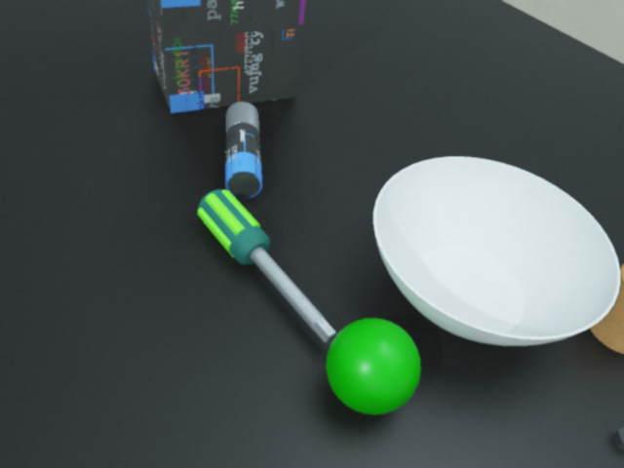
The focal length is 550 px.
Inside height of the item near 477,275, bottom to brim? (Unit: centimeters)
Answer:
4.2
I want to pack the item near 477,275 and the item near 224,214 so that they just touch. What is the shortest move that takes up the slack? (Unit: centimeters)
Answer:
3.5
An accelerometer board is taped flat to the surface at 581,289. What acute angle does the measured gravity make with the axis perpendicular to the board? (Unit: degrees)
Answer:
57
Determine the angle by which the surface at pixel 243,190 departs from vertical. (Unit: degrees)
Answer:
0
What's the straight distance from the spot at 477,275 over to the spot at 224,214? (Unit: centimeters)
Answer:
14.0
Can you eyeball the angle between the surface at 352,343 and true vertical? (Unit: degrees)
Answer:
54
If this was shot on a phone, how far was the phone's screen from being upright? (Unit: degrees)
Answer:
46
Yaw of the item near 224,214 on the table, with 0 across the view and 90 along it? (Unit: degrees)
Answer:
52
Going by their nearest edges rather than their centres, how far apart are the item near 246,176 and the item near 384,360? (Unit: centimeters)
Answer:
11.2
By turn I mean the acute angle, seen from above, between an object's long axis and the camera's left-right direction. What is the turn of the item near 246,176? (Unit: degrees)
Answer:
84
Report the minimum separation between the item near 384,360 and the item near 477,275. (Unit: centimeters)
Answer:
1.3
